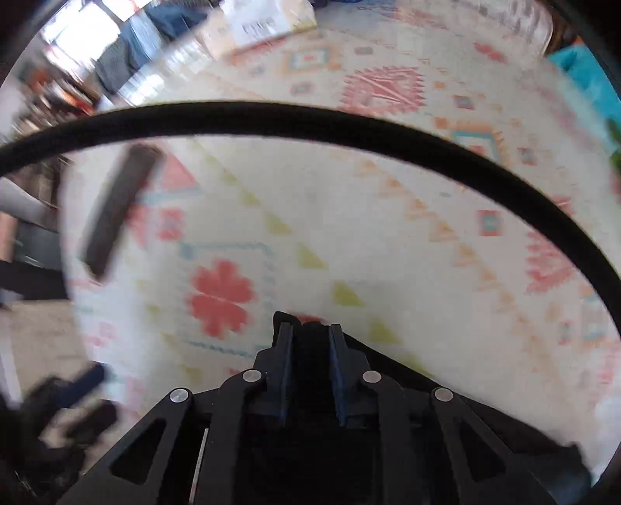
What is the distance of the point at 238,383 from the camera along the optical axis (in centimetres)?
7.1

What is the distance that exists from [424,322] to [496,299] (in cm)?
6.6

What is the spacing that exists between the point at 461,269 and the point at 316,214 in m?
0.121

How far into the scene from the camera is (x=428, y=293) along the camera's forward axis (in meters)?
0.151

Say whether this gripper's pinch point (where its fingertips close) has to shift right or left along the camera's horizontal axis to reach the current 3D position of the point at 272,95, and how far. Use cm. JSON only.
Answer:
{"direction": "left", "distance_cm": 4.2}

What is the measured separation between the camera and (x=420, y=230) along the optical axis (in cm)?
16.7

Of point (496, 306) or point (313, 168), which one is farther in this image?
point (313, 168)

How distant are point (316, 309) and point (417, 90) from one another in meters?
0.246

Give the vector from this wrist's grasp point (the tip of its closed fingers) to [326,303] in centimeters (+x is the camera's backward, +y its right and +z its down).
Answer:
(-3.1, 1.2, -1.2)

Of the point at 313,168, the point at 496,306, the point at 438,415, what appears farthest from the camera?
the point at 313,168

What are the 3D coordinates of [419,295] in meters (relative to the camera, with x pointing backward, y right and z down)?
(-0.152, 0.078, 0.019)

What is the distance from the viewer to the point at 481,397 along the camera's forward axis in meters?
0.125

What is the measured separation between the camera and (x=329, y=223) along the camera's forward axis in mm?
179

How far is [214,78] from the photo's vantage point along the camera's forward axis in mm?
264

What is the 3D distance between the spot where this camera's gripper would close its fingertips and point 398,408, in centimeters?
7.5

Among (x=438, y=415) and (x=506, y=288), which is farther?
(x=506, y=288)

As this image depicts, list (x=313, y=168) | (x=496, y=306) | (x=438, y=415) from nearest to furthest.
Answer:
(x=438, y=415) < (x=496, y=306) < (x=313, y=168)

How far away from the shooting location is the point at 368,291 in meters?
0.159

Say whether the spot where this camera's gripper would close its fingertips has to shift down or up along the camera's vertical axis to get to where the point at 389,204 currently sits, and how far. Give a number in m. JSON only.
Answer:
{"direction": "up", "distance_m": 0.086}

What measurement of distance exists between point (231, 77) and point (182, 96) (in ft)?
0.316

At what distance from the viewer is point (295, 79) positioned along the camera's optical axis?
0.724 ft

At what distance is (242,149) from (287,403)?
0.693ft

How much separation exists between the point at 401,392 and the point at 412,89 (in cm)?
27.3

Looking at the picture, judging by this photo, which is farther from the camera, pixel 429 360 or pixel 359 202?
pixel 359 202

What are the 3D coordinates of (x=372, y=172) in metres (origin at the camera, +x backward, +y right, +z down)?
(-0.182, 0.054, -0.079)

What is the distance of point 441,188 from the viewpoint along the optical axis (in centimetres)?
16.5

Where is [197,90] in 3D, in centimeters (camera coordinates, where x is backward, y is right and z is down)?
(-26.7, -17.0, -27.6)
